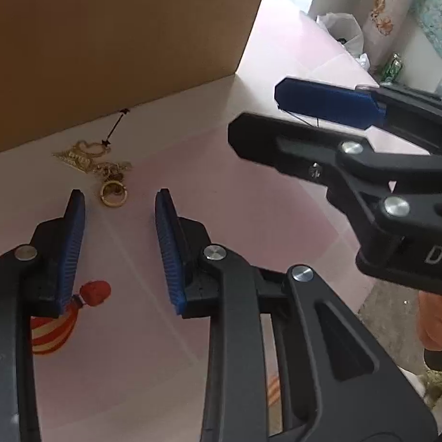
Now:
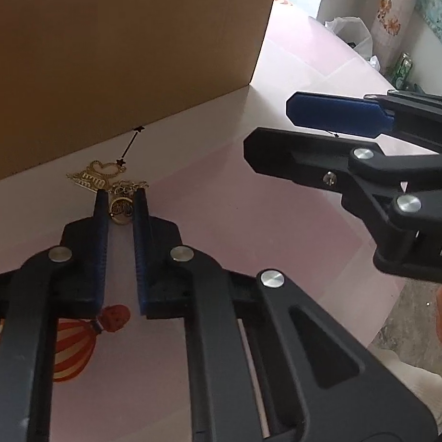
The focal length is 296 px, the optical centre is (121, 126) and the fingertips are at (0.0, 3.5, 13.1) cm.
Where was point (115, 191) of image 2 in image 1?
[100, 172]
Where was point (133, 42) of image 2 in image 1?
[129, 29]
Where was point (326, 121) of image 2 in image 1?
[315, 109]
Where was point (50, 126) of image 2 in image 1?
[41, 105]
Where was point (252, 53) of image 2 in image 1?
[239, 44]
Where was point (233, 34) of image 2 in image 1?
[223, 25]
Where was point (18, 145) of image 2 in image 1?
[9, 123]
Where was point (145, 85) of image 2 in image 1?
[136, 70]
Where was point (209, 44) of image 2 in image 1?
[200, 33]
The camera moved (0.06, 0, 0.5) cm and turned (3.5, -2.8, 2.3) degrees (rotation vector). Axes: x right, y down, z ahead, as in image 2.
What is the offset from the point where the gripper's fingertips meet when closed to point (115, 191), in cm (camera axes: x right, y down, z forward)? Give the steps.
In image 1: (100, 172)
Lens distortion: small
Corrected for the turn = (100, 172) rotated by (-3.5, 2.8, -2.3) degrees = (117, 191)
Disparity in x = 117 - 115 = 2 px, too small to triangulate
Depth ~ 13.6 cm
Right of the camera = (x - centre x) * depth / focal length = (115 - 121) * 13.6 / 296 = -0.3 cm
Down from the camera = (y - centre y) * depth / focal length = (191 - 126) * 13.6 / 296 = 3.0 cm
Offset = (right, down, depth) - fingertips = (-0.3, 3.0, 13.6) - (0.0, 3.5, 13.1) = (-0.3, -0.5, 0.5) cm
Between the fingers? maybe
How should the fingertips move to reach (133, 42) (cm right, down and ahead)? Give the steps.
In image 1: (129, 29)
Lens distortion: small
Corrected for the turn = (129, 29) rotated by (-3.5, 2.8, -2.3) degrees = (140, 48)
Disparity in x = 140 - 133 = 7 px, too small to triangulate
Depth ~ 11.9 cm
Right of the camera = (x - centre x) * depth / focal length = (133 - 121) * 11.9 / 296 = 0.5 cm
Down from the camera = (y - centre y) * depth / focal length = (42 - 126) * 11.9 / 296 = -3.4 cm
Offset = (right, down, depth) - fingertips = (0.5, -3.4, 11.9) - (0.0, 3.5, 13.1) = (0.5, -6.9, -1.2) cm
Between the fingers? no
